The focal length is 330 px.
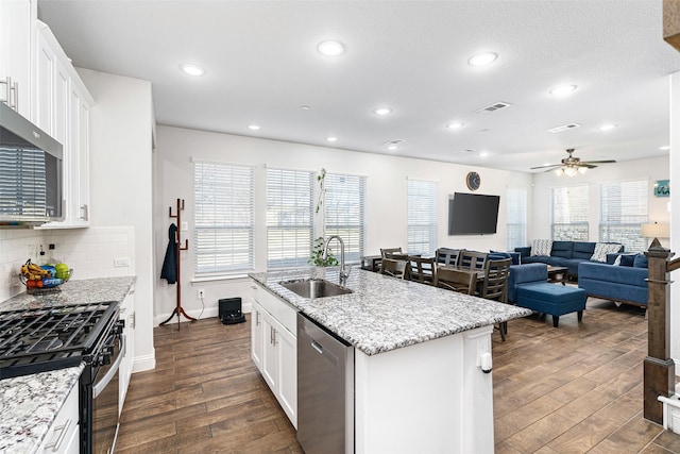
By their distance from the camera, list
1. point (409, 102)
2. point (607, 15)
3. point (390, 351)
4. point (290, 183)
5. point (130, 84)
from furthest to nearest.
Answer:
point (290, 183) > point (409, 102) > point (130, 84) > point (607, 15) > point (390, 351)

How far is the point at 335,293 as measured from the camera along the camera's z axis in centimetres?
263

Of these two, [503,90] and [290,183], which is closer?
[503,90]

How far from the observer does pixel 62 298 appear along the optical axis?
2.17 meters

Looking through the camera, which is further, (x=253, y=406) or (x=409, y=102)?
(x=409, y=102)

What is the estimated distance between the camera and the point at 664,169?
6828 millimetres

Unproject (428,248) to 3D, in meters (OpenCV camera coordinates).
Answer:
(1.93, 0.46, 7.21)

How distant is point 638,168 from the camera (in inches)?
286

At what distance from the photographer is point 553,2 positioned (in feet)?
6.73

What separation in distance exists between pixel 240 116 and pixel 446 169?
193 inches

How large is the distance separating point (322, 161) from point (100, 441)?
496 cm

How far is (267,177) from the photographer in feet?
17.5

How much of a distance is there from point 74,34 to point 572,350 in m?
5.39

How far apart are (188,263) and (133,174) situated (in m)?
1.97

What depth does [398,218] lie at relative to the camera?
22.1ft

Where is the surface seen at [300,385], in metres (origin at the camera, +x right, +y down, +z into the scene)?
(-0.23, 0.93, 1.94)

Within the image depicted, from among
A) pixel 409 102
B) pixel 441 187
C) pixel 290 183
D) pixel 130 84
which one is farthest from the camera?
pixel 441 187

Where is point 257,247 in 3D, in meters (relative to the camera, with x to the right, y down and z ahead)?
(-1.31, 0.32, 5.25)

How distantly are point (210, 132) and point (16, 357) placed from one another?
13.9ft

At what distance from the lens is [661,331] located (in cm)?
234

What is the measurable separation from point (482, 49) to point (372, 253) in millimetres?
4303

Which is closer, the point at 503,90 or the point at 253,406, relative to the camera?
the point at 253,406

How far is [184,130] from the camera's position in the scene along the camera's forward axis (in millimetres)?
4746
